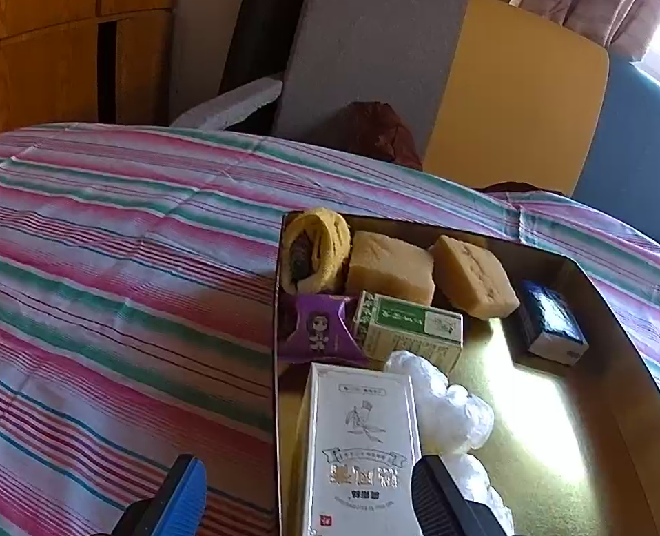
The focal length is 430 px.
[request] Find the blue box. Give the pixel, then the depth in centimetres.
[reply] (552, 318), 31.5 cm
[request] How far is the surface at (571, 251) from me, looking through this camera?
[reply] 49.6 cm
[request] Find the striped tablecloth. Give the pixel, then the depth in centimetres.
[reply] (43, 294), 28.3 cm
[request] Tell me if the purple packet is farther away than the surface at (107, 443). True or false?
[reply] true
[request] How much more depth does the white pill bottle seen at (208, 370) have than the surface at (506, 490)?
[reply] white pill bottle not visible
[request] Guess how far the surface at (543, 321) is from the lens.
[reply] 31.0 cm
